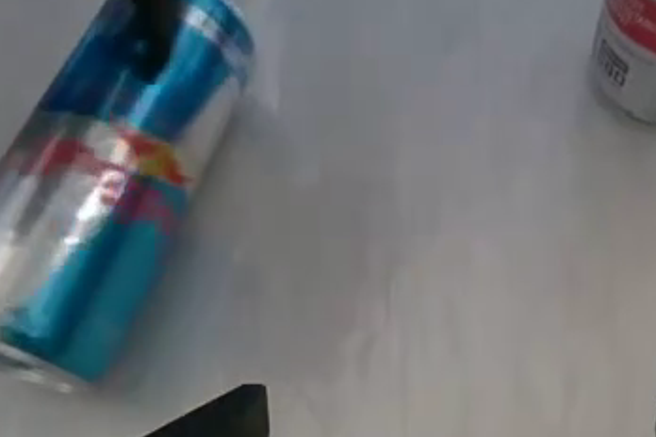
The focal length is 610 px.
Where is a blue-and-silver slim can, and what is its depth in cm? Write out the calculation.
Pixel: (44, 274)
Edge pixels: (20, 132), (172, 231)
Apparent size = sqrt((172 - 20)^2 + (231 - 132)^2) = 181 px
Real size: about 4.9 cm
Distance from the camera = focal length * real size / apparent size = 610 * 4.9 / 181 = 16.5 cm
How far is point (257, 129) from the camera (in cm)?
22.8
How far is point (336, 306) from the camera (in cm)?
19.4
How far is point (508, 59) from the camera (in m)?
0.229
